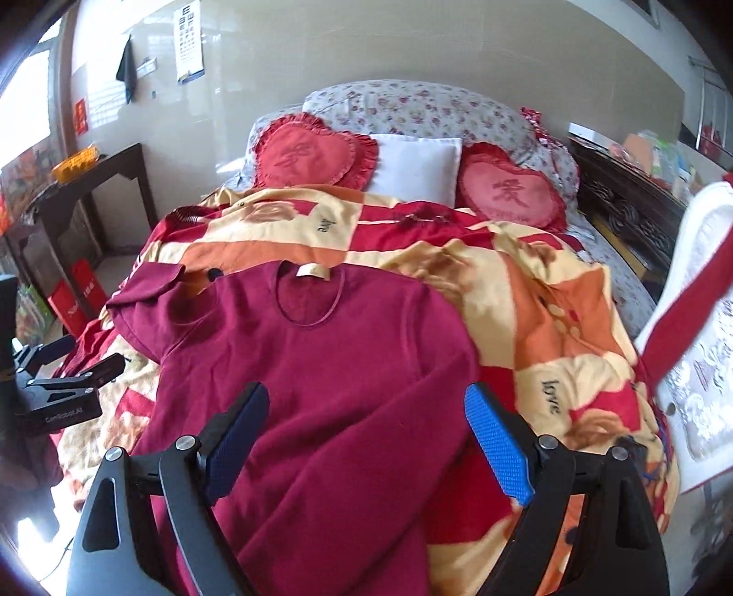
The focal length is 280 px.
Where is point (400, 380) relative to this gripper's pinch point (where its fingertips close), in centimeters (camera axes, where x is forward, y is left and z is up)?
(17.5, -3.5, -4.3)

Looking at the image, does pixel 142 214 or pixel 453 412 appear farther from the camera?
pixel 142 214

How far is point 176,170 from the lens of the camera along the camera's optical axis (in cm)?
126.0

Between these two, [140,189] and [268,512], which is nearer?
[268,512]

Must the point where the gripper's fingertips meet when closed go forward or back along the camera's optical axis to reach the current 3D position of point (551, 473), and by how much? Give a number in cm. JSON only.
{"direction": "back", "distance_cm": 7.5}

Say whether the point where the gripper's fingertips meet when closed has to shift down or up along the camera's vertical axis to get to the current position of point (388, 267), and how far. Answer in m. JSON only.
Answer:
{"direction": "up", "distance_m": 0.096}

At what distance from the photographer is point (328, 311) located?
0.372 m

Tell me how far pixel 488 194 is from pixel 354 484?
0.886m

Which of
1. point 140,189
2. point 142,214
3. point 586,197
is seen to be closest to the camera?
point 586,197

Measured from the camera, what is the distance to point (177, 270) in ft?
1.304

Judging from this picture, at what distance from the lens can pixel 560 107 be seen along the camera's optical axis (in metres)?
0.854

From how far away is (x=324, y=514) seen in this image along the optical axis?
209mm

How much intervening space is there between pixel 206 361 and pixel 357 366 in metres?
0.198

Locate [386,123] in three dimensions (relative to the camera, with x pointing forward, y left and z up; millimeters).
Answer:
(830, -67, 642)

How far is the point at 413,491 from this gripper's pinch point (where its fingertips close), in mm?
164

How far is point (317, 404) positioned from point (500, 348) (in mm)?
250

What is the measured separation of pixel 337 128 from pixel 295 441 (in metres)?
0.972

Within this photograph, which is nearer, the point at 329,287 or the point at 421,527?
the point at 421,527

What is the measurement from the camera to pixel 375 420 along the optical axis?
0.266m

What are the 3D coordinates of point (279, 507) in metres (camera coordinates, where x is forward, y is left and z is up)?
(0.210, 0.083, -0.189)

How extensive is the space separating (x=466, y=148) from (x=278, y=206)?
69.3 cm

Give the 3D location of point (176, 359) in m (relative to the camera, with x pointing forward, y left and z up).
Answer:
(0.313, 0.257, -0.069)

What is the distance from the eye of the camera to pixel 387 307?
35.8 centimetres

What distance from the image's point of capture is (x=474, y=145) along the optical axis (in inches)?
32.45

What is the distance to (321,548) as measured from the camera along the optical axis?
180 mm

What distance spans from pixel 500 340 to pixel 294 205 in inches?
18.43

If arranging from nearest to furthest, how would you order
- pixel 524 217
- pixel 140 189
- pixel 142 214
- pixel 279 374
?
1. pixel 279 374
2. pixel 524 217
3. pixel 140 189
4. pixel 142 214
